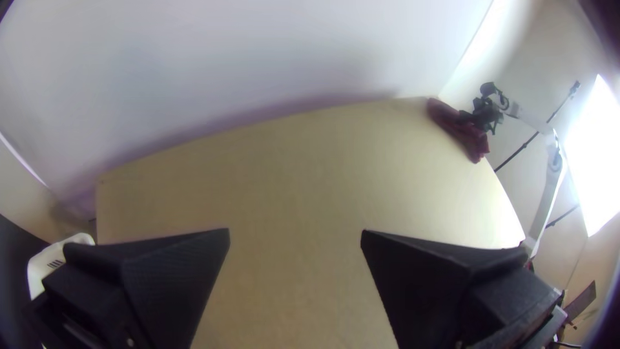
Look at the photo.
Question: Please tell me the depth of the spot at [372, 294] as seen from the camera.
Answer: 370 mm

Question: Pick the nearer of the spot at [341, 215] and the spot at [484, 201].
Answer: The spot at [341, 215]

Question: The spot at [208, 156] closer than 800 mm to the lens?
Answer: Yes

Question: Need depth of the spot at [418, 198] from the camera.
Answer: 491 mm

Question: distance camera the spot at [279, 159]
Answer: 496 mm

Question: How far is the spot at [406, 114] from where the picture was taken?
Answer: 644 mm

